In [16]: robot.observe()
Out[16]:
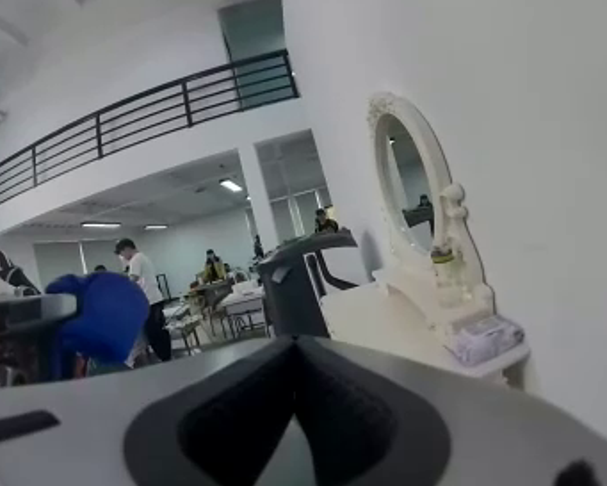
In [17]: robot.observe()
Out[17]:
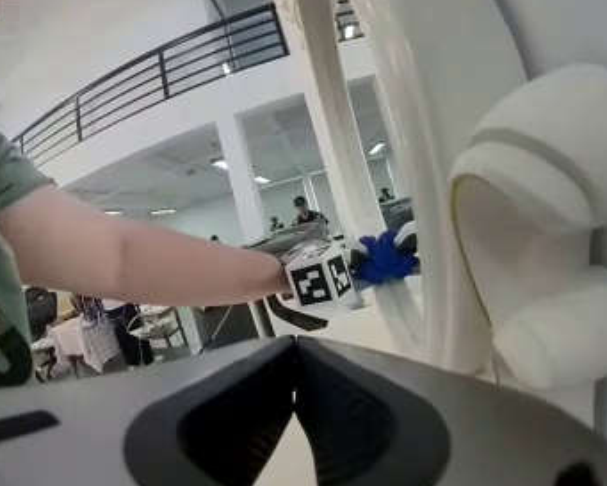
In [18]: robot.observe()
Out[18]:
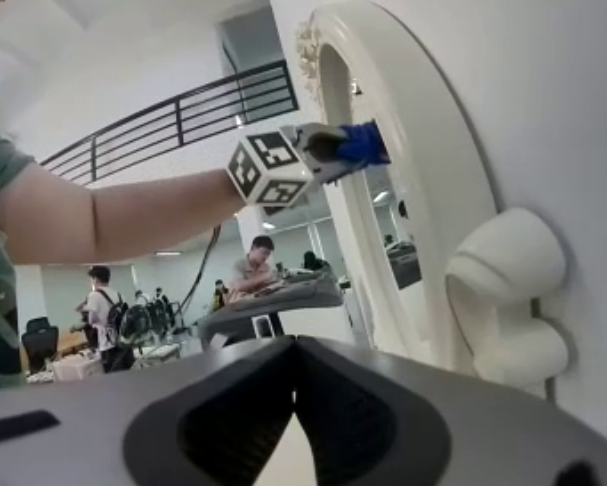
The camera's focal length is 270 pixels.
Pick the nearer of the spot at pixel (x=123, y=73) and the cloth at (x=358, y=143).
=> cloth at (x=358, y=143)
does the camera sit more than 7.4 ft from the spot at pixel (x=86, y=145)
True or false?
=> True.
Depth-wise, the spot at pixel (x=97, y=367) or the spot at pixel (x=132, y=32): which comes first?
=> spot at pixel (x=97, y=367)
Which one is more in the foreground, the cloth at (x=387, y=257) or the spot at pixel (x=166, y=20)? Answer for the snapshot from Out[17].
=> cloth at (x=387, y=257)
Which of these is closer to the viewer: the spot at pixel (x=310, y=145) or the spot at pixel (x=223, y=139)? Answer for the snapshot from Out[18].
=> spot at pixel (x=310, y=145)
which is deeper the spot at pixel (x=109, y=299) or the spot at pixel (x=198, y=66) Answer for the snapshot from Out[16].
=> spot at pixel (x=198, y=66)
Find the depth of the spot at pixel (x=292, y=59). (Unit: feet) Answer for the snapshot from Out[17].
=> 8.0
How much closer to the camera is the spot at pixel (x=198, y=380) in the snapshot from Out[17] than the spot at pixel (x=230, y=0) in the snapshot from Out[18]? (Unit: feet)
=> 9.1
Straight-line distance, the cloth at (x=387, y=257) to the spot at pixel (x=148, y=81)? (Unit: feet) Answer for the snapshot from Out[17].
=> 12.1
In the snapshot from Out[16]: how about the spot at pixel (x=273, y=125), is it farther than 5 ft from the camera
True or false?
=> True.
